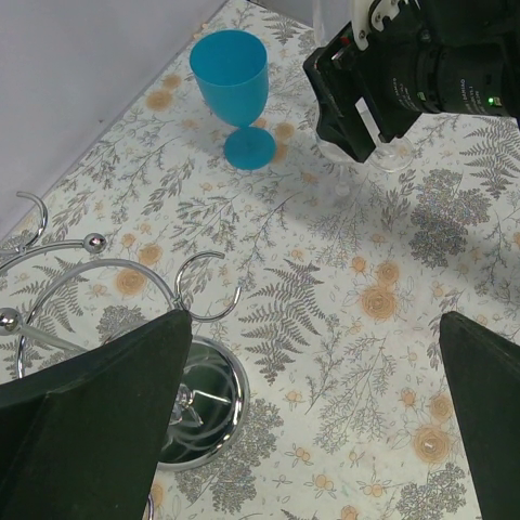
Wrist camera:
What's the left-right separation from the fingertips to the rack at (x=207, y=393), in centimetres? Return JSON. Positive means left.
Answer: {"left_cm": 12.5}
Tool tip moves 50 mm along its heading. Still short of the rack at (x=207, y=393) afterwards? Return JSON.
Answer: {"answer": true}
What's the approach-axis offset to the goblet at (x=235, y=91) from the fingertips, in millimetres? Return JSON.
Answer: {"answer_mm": 352}
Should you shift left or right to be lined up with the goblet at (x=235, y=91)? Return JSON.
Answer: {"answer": "left"}
